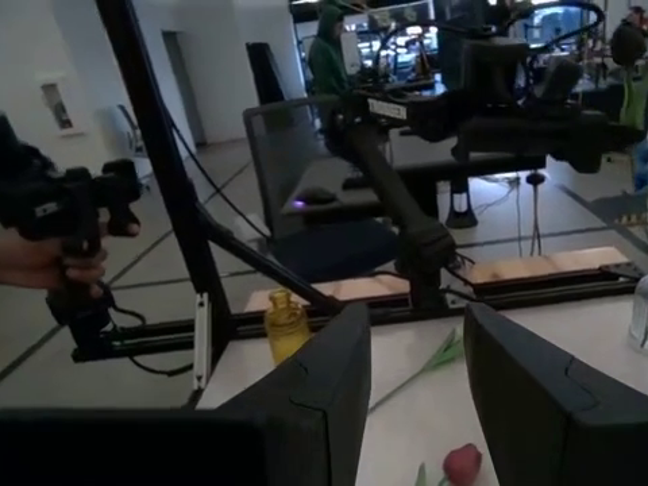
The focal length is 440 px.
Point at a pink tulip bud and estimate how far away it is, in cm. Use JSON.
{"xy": [461, 466], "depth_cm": 45.5}
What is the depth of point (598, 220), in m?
3.017
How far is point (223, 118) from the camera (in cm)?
580.7
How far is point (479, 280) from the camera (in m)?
0.832
